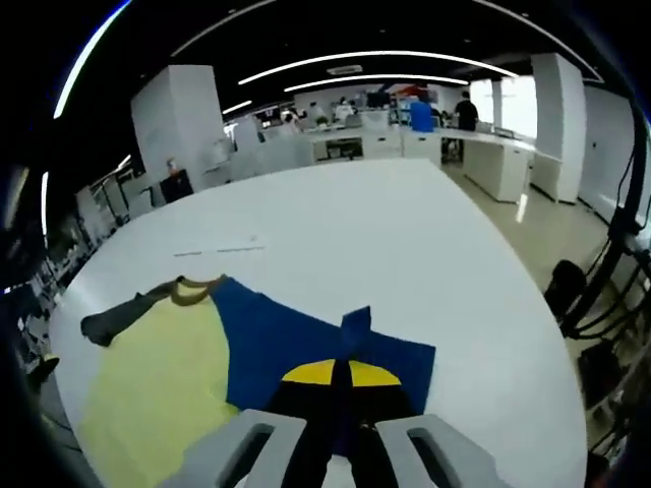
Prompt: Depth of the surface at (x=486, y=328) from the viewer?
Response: 179 mm from the camera.

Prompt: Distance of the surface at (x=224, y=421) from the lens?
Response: Somewhere near 141 mm.

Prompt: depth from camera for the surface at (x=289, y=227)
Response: The camera is 418 mm from the surface at (x=289, y=227).

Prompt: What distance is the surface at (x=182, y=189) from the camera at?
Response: Approximately 2077 mm.

